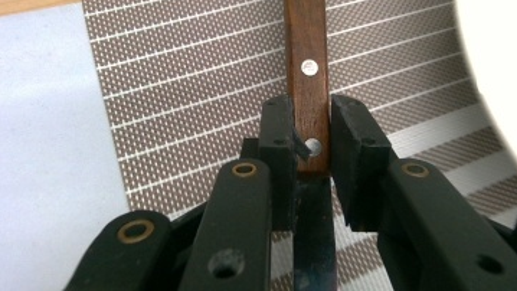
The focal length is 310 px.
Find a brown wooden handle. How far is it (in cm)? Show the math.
Position in the image: (311, 52)
Opposite edges: (286, 62), (325, 60)
Size in the image = √((325 − 286)² + (62 − 60)²) = 39 px
Physical size ≈ 1.2 cm
Depth = focal length × physical size ÷ size in the image = 310 × 1.2 ÷ 39 = 9.5 cm
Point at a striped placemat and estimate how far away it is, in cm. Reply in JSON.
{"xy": [183, 2], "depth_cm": 13.9}
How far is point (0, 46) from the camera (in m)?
0.124
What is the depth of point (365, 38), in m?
0.143
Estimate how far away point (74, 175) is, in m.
0.114
